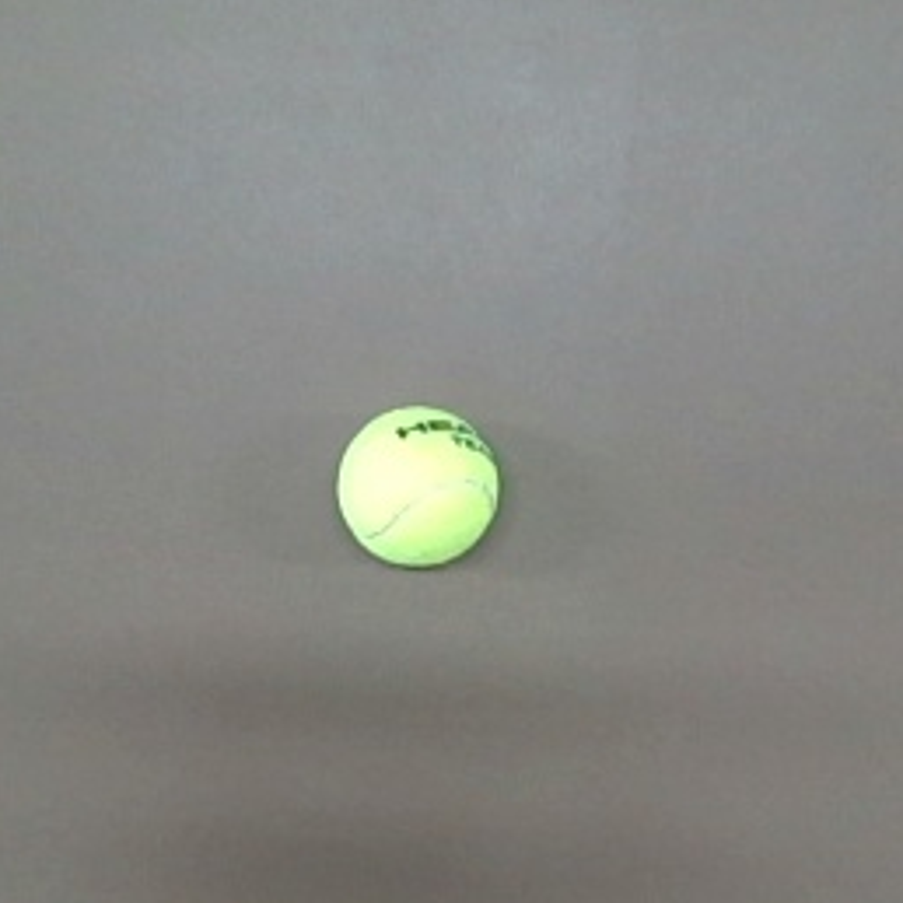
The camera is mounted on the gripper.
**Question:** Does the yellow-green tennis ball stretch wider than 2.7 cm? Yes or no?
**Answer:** yes

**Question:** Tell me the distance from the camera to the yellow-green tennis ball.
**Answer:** 53.8 cm

